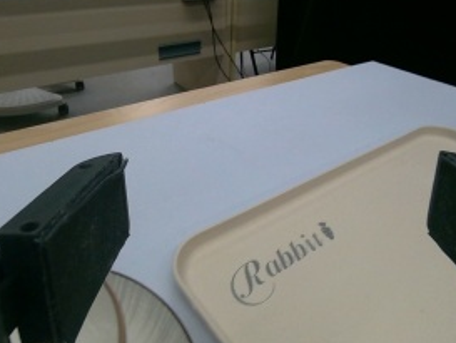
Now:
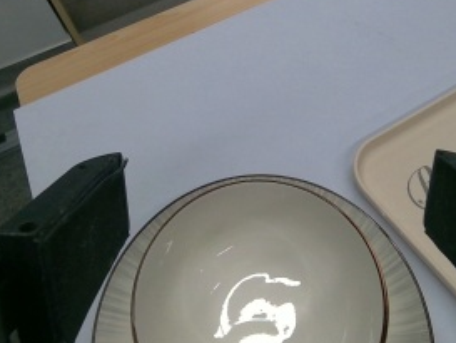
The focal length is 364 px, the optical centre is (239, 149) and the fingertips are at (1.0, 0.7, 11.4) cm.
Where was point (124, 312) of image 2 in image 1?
out of view
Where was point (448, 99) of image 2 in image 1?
[281, 198]
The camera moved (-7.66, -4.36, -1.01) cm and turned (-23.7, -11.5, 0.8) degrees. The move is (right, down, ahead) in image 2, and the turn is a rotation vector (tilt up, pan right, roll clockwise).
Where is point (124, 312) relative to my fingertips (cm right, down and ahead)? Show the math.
Same point in image 1: out of view, so can't triangulate
Depth: about 20.7 cm
Right of the camera = (x - centre x) * depth / focal length = (124 - 239) * 20.7 / 364 = -6.5 cm
Down from the camera = (y - centre y) * depth / focal length = (312 - 149) * 20.7 / 364 = 9.3 cm
From the fingertips = (right, down, depth) - fingertips = (-6.5, 9.3, 20.7) - (1.0, 0.7, 11.4) = (-7.5, 8.6, 9.3) cm
Between the fingers? no
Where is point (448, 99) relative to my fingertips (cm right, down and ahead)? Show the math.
Same point in image 1: (281, 198)
Lens distortion: small
With the camera's turn undone = (281, 198) rotated by (23.7, 11.5, -0.8) degrees = (361, 41)
Disparity in x = 361 - 448 = -87 px
Pixels from centre = 361 - 239 = 122 px
Depth = (focal length * move right - pixels from centre * move ahead) / disparity = (364 * (-7.66) - 122 * (-1.01)) / (-87) = (-2788.24 - (-123.22)) / (-87) = -2665.02 / (-87) = 30.6 cm
Right of the camera: about 17.7 cm
Down from the camera: about -4.2 cm
From the fingertips = (right, down, depth) - fingertips = (17.7, -4.2, 30.6) - (1.0, 0.7, 11.4) = (16.7, -4.9, 19.2) cm
Between the fingers? no
